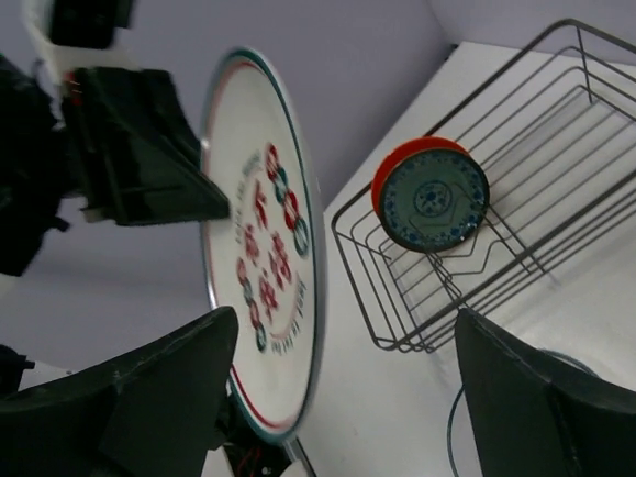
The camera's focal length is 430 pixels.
Input: Sliding the camera sideways to centre the orange plate at column 423, row 143, which way should it move, left or right?
Output: right
Input: Moving the orange plate at column 423, row 143 which way, right or left, would make it less off-centre in the picture?
Output: left
